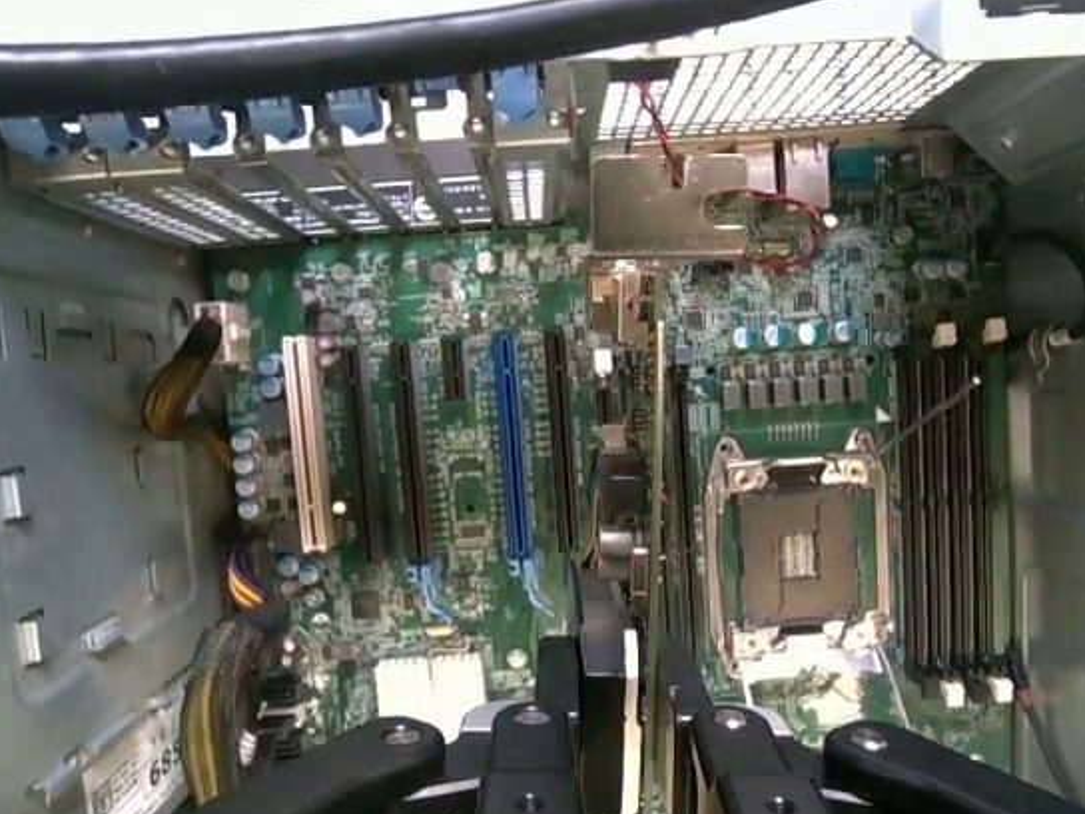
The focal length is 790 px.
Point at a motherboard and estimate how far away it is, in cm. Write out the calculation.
Position in the image: (449, 402)
Opposite edges: (234, 470), (1004, 454)
Size in the image = sqrt((1004 - 234)**2 + (470 - 454)**2) = 770 px
True size ~ 31.7 cm
Depth = focal length * true size / size in the image = 790 * 31.7 / 770 = 32.5 cm
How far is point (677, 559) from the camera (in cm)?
32.6
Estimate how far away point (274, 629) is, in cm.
26.6
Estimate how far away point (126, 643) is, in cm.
25.0
